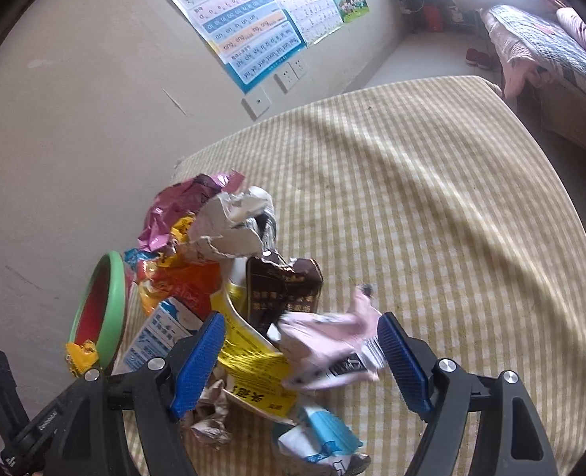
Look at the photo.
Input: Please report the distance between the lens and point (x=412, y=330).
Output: The camera is 135 mm from point (x=412, y=330).
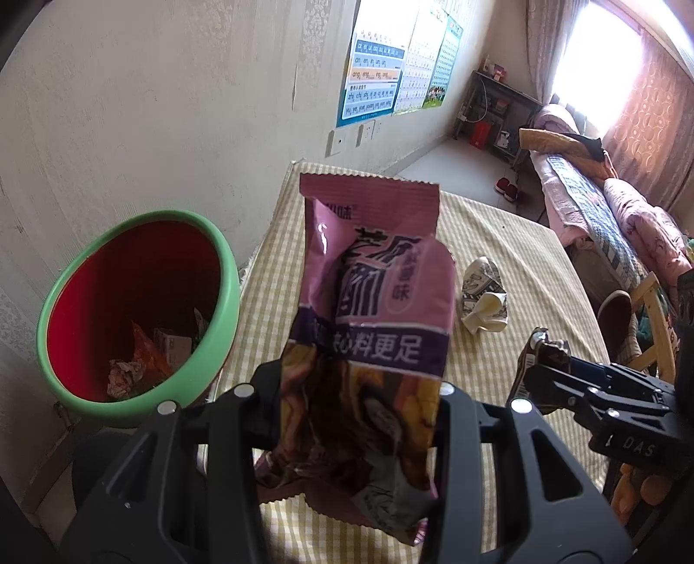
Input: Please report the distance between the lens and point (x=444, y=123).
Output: The camera is 1725 mm from point (x=444, y=123).
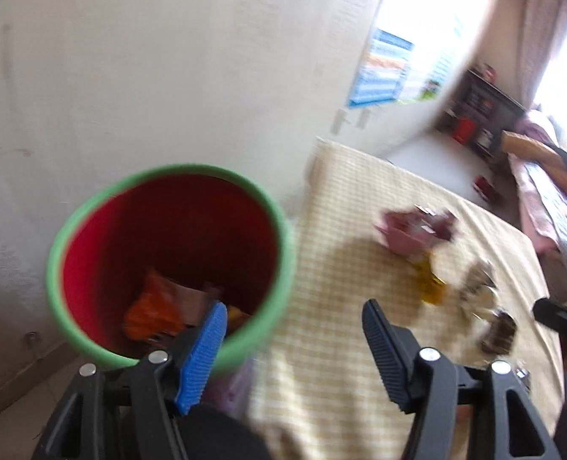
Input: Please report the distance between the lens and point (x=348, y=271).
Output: The camera is 274 mm from point (x=348, y=271).
